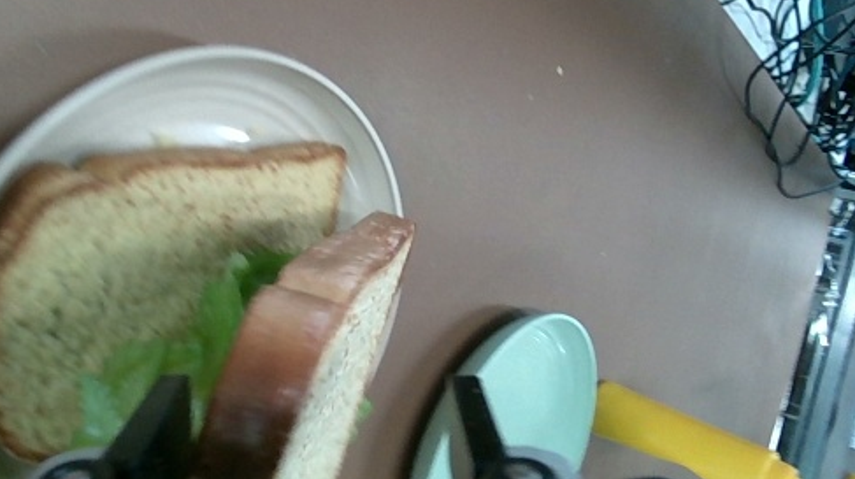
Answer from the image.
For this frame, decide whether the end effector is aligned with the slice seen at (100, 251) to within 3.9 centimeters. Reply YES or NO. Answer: NO.
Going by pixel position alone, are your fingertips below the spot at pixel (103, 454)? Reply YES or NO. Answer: NO.
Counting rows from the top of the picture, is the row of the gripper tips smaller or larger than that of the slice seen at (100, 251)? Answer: Larger.
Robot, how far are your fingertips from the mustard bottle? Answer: 43.1 centimeters.
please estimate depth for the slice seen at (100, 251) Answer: 21.9 centimeters.
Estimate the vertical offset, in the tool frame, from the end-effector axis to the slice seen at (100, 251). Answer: Up: 2.4 centimeters.
